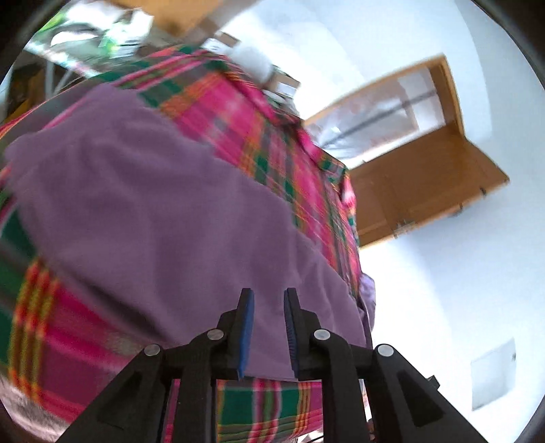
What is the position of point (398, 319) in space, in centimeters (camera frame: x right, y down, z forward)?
(93.9, 59.0, 124.0)

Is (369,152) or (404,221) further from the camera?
(369,152)

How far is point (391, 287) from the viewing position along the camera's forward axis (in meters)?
1.389

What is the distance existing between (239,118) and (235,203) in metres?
0.241

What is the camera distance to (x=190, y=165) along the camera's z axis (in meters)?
0.178

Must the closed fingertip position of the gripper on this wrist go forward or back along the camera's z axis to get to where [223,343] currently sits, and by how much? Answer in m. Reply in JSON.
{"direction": "back", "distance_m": 0.057}

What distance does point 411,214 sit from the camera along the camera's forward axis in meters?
1.250

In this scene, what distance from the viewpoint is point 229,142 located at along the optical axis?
295 millimetres

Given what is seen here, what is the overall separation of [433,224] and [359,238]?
2.261ft

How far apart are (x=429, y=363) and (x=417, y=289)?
57.3cm

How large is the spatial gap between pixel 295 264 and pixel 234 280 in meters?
0.087

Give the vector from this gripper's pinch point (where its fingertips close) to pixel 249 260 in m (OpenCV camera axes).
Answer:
(-0.020, -0.013, 0.077)

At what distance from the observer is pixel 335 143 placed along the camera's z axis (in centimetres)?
186.0

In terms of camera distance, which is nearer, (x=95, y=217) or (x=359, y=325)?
(x=95, y=217)

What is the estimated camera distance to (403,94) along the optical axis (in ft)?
4.246

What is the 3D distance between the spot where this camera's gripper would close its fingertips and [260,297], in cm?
7.9

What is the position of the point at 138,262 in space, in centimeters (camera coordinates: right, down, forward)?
(-9.2, 1.6, 12.5)

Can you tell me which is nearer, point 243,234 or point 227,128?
point 243,234

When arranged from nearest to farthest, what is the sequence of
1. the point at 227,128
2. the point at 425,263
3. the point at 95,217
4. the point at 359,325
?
the point at 95,217 < the point at 227,128 < the point at 359,325 < the point at 425,263

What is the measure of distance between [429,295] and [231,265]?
5.167 feet

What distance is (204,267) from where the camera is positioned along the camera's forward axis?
167mm

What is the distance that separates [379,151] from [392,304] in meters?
1.543

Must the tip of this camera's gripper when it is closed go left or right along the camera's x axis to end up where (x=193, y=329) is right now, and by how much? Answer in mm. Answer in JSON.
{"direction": "left", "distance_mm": 57}

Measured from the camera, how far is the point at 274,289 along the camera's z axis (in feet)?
0.715

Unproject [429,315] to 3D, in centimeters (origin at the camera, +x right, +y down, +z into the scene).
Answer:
(113.1, 53.7, 109.0)

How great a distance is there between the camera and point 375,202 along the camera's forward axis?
156.2 cm

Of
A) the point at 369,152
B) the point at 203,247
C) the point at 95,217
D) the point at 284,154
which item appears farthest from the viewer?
the point at 369,152
